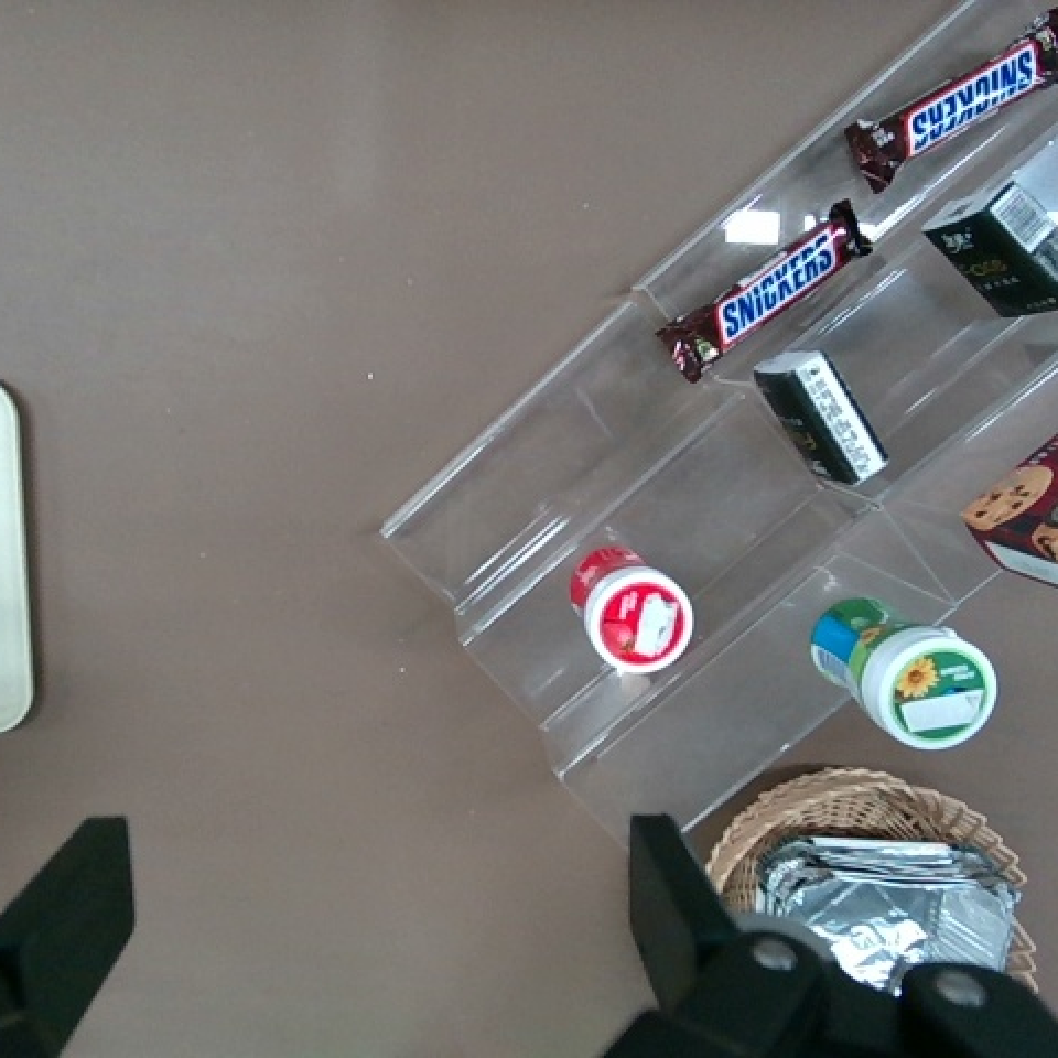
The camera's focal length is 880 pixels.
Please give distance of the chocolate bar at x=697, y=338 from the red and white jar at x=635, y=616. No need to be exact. around 195 millimetres
